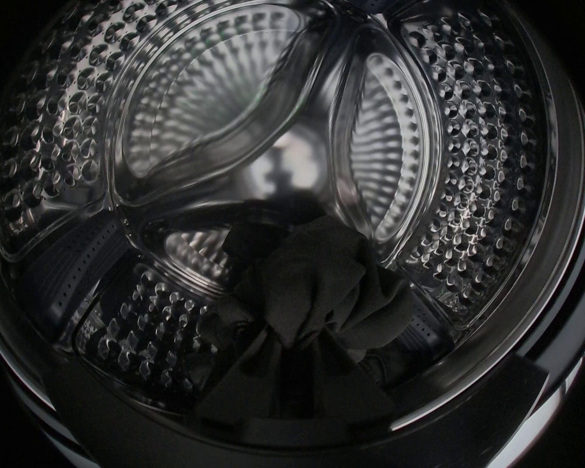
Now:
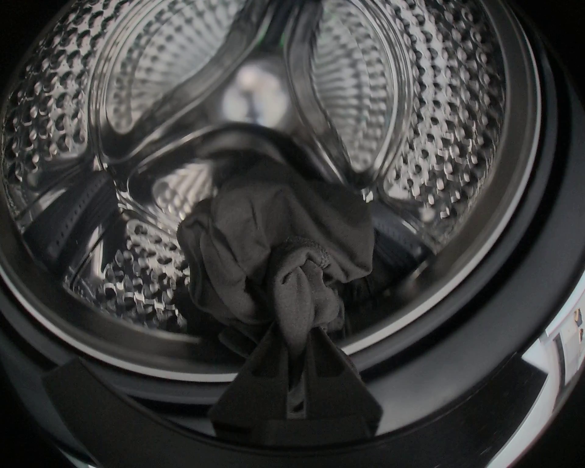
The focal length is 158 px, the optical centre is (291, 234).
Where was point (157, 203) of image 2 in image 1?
[170, 257]
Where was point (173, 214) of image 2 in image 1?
[187, 271]
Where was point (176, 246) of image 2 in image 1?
[187, 306]
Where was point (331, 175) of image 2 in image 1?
hidden
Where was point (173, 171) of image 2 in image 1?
[191, 230]
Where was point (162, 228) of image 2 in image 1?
[173, 284]
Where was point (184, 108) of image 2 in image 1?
[210, 170]
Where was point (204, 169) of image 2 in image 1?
[224, 234]
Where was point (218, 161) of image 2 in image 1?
[240, 229]
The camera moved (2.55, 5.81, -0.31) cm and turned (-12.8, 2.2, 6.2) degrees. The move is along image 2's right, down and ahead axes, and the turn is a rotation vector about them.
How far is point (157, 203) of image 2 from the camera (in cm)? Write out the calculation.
In image 1: (170, 257)
Lens distortion: too large to triangulate
Depth ≈ 20.6 cm
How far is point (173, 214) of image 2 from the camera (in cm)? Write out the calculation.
In image 1: (187, 271)
Lens distortion: too large to triangulate
Depth ≈ 22.3 cm
